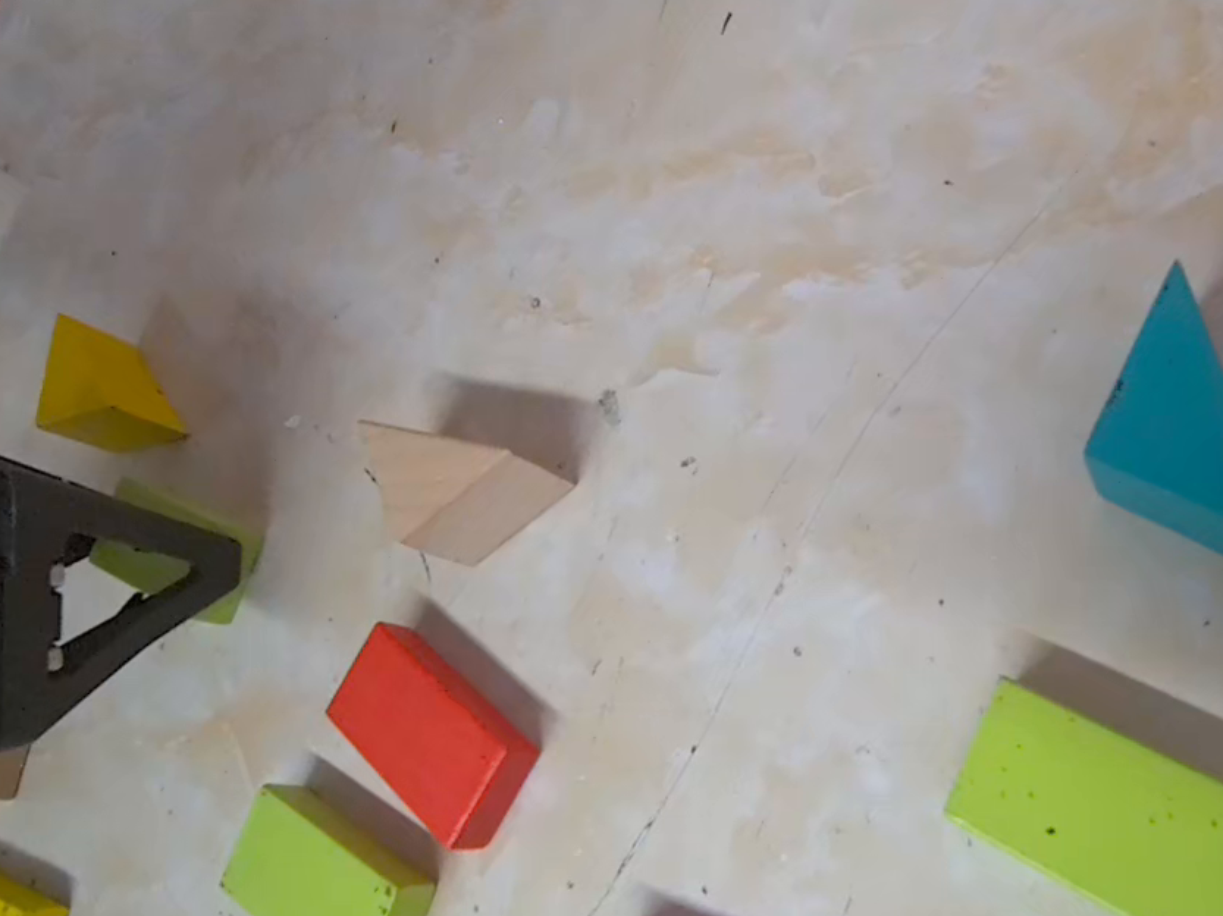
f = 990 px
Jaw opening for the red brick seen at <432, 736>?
Approx. 3.4 cm
